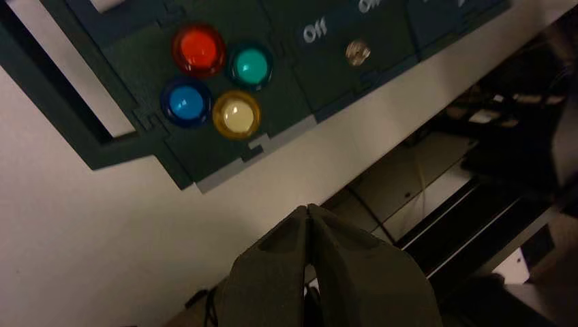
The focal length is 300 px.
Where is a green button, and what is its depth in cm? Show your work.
Pixel: (251, 65)
Opposite edges: (252, 48), (252, 84)
Apparent size = 84 − 48 = 36 px
True size ≈ 2.1 cm
Depth = focal length × true size / apparent size = 300 × 2.1 / 36 = 17.5 cm
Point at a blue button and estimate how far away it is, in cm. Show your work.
Pixel: (185, 99)
Opposite edges: (169, 103), (204, 103)
Apparent size = 204 − 169 = 35 px
True size ≈ 2.0 cm
Depth = focal length × true size / apparent size = 300 × 2.0 / 35 = 17.1 cm
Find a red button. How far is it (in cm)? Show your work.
Pixel: (199, 50)
Opposite edges: (172, 50), (225, 50)
Apparent size = 225 − 172 = 53 px
True size ≈ 3.0 cm
Depth = focal length × true size / apparent size = 300 × 3.0 / 53 = 17.0 cm
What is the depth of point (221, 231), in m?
0.321
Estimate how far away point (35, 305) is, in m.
0.283
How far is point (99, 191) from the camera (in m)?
0.274
